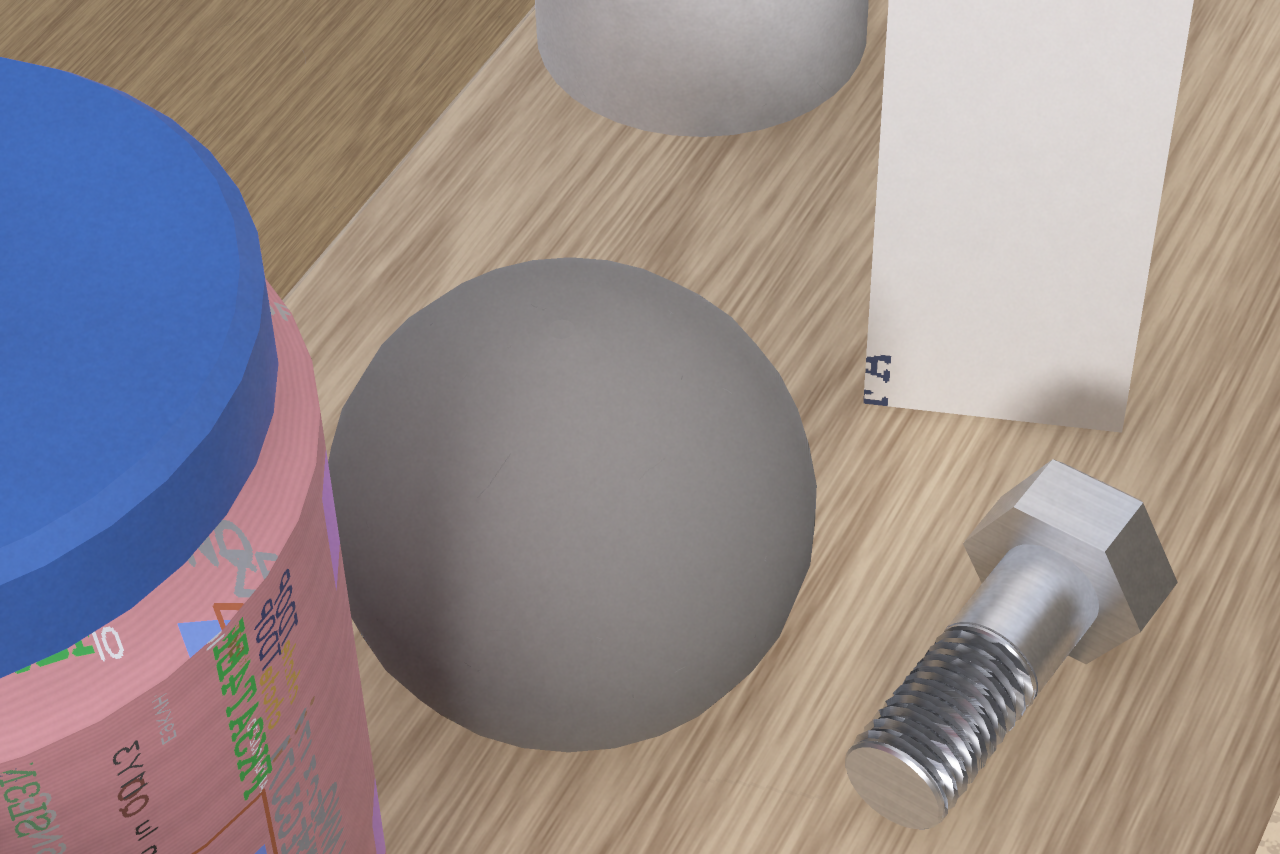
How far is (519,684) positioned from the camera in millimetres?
343

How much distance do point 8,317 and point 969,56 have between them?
0.169 metres

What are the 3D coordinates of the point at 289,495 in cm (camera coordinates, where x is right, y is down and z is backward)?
(-3.3, 0.6, -25.2)

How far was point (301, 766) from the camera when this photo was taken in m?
0.269

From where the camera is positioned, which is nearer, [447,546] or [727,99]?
[447,546]

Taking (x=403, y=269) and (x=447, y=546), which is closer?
(x=447, y=546)

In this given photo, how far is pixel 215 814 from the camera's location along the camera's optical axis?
0.257 meters

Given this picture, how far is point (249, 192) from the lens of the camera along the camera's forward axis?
1.562 meters

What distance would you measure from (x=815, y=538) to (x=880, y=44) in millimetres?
118

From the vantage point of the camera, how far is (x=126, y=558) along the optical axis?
0.232m

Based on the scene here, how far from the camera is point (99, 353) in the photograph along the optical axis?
239 millimetres

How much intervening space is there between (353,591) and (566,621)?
0.033m

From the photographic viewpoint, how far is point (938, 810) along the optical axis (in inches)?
14.01

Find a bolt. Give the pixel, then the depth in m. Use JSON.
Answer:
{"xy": [1012, 636], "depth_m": 0.367}

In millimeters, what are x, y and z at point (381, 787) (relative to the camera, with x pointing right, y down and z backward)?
(-36, 50, -376)

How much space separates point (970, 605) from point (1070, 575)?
15mm

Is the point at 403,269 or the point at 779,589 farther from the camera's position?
the point at 403,269

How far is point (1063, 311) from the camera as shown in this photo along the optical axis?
1.321 feet
